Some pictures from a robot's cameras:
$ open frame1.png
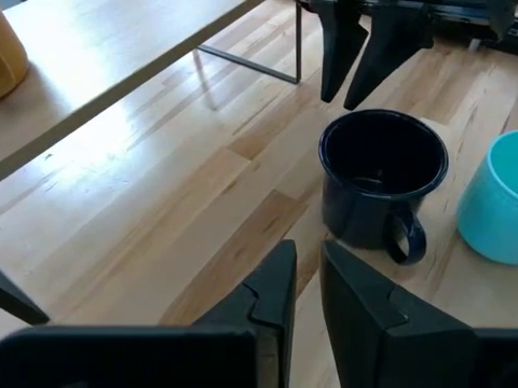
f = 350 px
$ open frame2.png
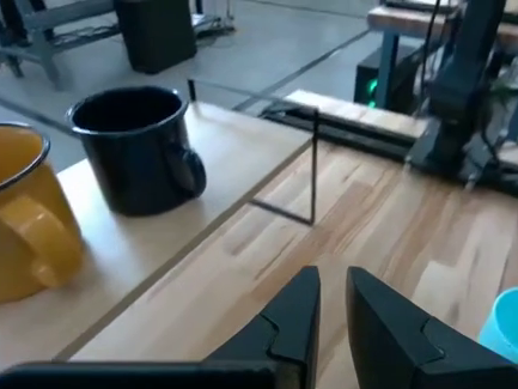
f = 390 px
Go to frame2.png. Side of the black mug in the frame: left.
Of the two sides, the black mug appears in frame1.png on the right.
